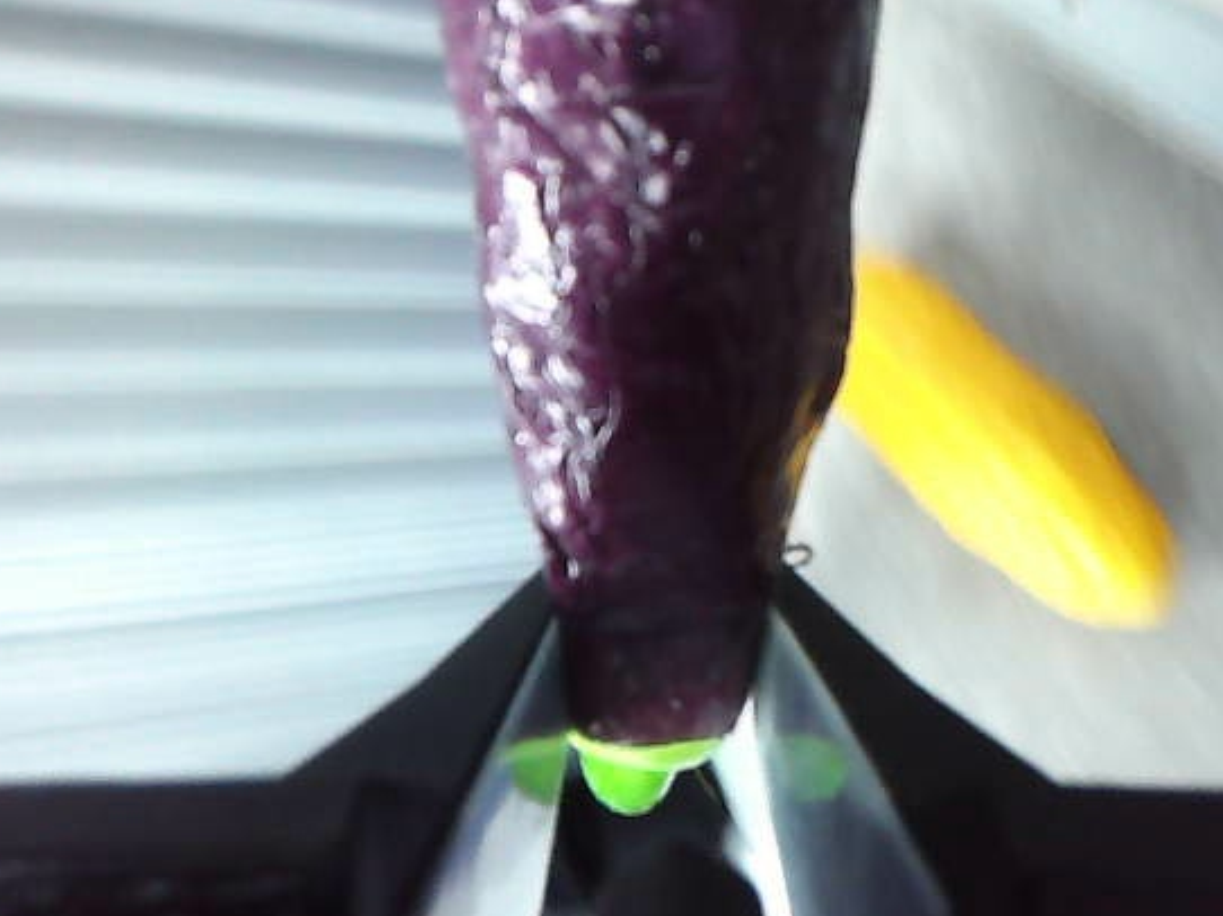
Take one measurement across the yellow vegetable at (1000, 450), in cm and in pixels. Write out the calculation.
Actual span ≈ 4.5 cm
Opposite edges: (938, 522), (1055, 387)
Span in pixels = √((1055 − 938)² + (522 − 387)²) = 179 px
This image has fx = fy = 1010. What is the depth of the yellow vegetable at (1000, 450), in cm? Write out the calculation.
Distance from the camera = focal length × actual span ÷ span in pixels = 1010 × 4.5 ÷ 179 = 25.4 cm
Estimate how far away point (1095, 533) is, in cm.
23.4
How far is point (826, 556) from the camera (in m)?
0.373
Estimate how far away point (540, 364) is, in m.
0.088
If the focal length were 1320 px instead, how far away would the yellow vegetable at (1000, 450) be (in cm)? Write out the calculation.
Distance from the camera = focal length × actual span ÷ span in pixels = 1320 × 4.5 ÷ 179 = 33.2 cm
